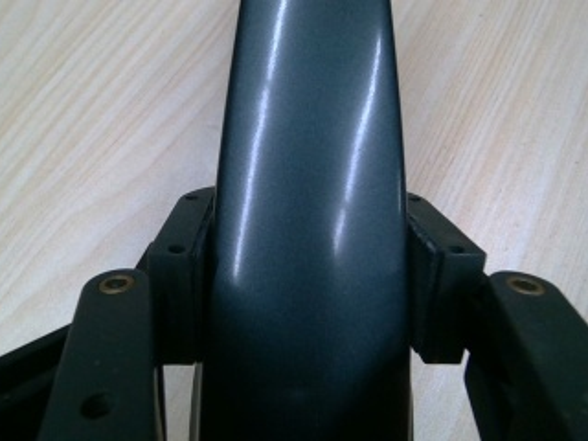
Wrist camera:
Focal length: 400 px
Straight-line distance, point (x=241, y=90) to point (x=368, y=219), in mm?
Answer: About 40 mm
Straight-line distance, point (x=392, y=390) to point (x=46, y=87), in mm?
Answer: About 188 mm
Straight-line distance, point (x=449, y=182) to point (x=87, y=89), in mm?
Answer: About 163 mm
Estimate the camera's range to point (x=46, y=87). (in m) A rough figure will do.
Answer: About 0.18 m
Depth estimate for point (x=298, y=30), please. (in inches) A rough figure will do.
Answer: About 4 in
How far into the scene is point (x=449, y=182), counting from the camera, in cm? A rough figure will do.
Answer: About 17 cm
